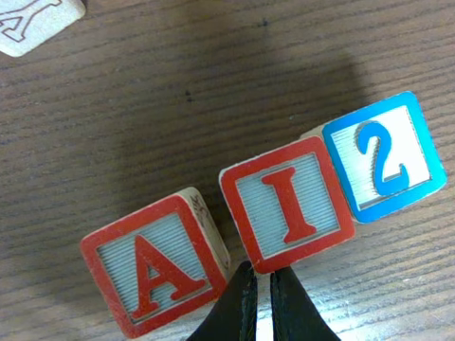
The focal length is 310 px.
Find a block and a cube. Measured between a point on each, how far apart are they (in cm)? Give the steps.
Block: at (157, 259), depth ≈ 7.9 cm
Cube: at (378, 141), depth ≈ 8.5 cm
Gap across the image ≈ 6.7 cm
Depth gap = 8.5 − 7.9 = 0.6 cm
Total distance = √(gap across the image² + depth gap²) = √(6.7² + 0.6²) = 6.7 cm
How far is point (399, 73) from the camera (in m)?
0.118
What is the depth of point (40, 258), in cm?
10.5
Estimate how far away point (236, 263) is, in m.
0.111
